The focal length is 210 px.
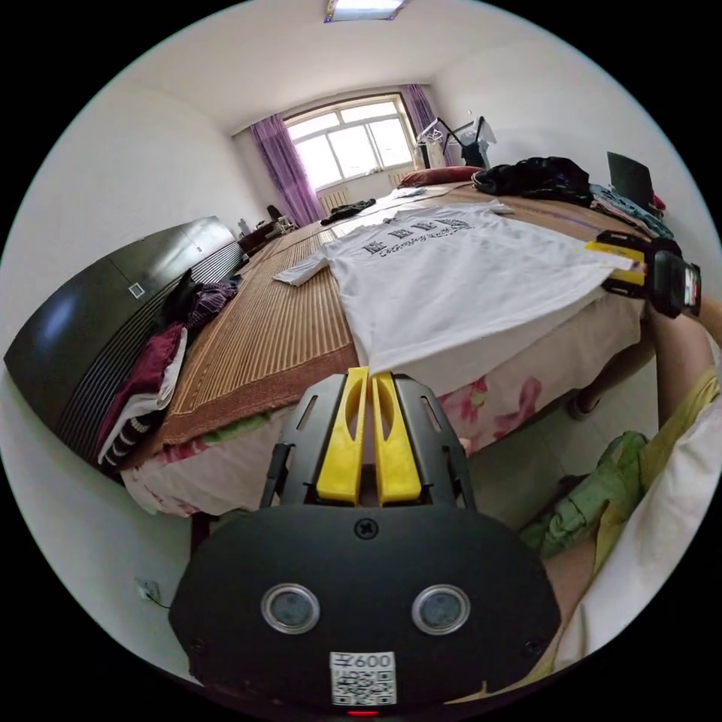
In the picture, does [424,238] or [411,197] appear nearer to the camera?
[424,238]

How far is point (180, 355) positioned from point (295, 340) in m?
0.553

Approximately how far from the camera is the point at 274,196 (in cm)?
372.7

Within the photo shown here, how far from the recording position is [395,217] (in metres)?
0.928

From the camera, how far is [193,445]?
338mm

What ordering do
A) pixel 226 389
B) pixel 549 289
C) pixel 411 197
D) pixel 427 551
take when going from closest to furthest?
1. pixel 427 551
2. pixel 549 289
3. pixel 226 389
4. pixel 411 197

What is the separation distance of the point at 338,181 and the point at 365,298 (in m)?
5.776

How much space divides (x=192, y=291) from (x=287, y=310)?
0.827 meters

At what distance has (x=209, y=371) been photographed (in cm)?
49.9

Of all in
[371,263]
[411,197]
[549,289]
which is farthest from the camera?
[411,197]

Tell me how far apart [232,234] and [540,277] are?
338.8cm

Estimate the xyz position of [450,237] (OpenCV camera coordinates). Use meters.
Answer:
(0.269, -0.416, 0.569)

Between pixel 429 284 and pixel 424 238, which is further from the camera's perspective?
pixel 424 238

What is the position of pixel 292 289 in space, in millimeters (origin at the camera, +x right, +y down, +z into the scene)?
(-251, -273, 683)

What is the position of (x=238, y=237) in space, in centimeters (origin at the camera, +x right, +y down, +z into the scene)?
(-188.5, -195.7, 248.6)

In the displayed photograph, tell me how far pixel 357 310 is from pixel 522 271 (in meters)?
0.363

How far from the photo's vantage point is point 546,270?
1.096 feet

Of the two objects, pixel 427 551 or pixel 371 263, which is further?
pixel 371 263

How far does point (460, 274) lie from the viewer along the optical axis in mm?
402

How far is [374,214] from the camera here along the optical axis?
1.229m

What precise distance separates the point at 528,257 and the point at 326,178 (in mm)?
5803

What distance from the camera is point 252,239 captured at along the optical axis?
8.267ft

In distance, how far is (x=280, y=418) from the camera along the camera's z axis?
1.005 feet
